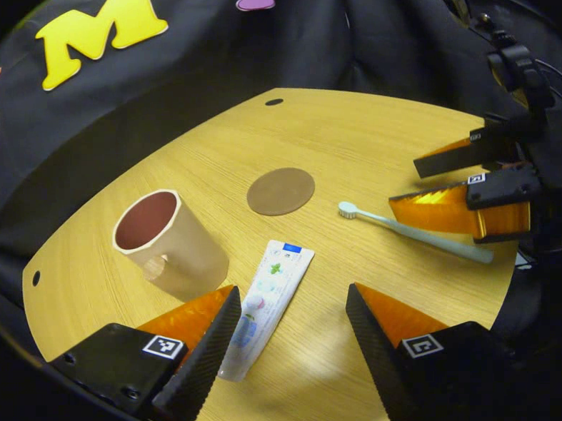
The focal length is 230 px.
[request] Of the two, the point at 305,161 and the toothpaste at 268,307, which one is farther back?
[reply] The point at 305,161
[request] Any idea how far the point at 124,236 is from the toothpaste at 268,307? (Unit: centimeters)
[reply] 14.1 cm
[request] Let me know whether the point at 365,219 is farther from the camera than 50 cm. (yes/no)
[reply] No
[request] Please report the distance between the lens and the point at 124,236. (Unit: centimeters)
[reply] 16.3 cm
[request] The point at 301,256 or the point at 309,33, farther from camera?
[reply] The point at 309,33
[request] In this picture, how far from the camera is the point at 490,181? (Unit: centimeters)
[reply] 10.9 cm
